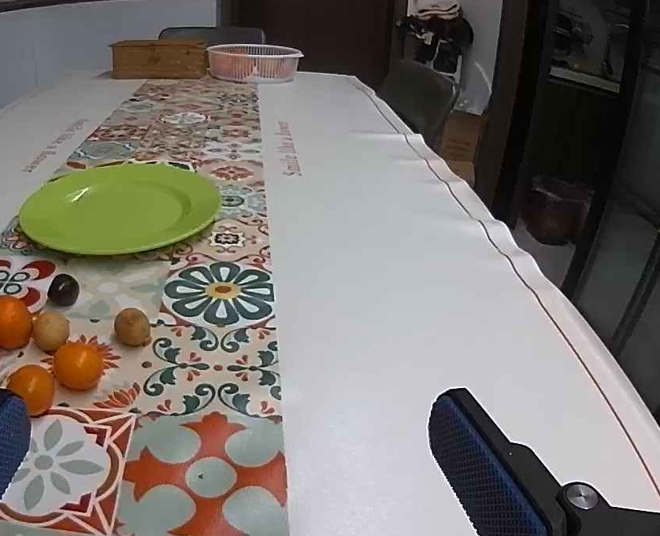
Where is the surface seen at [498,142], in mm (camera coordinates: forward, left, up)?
(2115, -798, 560)

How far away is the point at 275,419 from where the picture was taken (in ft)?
0.964

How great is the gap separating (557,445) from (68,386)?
1.091 ft

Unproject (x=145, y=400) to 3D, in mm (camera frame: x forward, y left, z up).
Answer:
(288, 116, -87)

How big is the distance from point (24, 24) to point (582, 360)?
229.9 cm

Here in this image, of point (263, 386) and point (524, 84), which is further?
point (524, 84)

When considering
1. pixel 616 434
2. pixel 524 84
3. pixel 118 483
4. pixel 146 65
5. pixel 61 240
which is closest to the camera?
pixel 118 483

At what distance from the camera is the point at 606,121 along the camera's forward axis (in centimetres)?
212.8

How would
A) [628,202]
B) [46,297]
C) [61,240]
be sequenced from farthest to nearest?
[628,202]
[61,240]
[46,297]

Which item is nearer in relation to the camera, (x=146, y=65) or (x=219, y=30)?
(x=146, y=65)

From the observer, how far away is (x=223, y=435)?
0.275 m

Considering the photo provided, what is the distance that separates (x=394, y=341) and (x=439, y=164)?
45.1 cm

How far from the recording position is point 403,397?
325 mm

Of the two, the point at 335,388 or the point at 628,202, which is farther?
the point at 628,202

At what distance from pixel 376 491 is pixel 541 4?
7.073 feet

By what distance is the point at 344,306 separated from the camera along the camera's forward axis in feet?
1.337

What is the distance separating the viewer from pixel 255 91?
42.65 inches

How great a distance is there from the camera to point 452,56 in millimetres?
2194

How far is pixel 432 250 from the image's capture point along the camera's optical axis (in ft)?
1.673

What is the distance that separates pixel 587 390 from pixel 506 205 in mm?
2044

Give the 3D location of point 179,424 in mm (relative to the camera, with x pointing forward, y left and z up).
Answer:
(276, 88, -97)

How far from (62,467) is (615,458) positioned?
1.206 ft

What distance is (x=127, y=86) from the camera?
106.5cm
